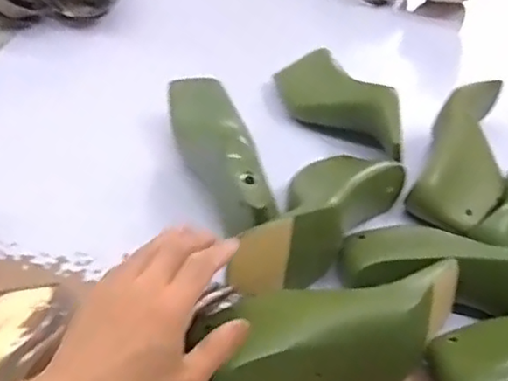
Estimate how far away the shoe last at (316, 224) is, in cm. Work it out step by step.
Edges: (242, 294), (376, 161)
True size ≈ 17.7 cm
Size in pixels = sqrt((376 - 242)^2 + (294 - 161)^2) = 189 px
Focal length ≈ 630 px
Depth = focal length * true size / size in pixels = 630 * 17.7 / 189 = 59.0 cm
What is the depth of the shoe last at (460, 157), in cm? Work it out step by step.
Edges: (500, 80), (442, 229)
True size ≈ 17.2 cm
Size in pixels = sqrt((500 - 442)^2 + (229 - 80)^2) = 160 px
Depth = focal length * true size / size in pixels = 630 * 17.2 / 160 = 67.7 cm
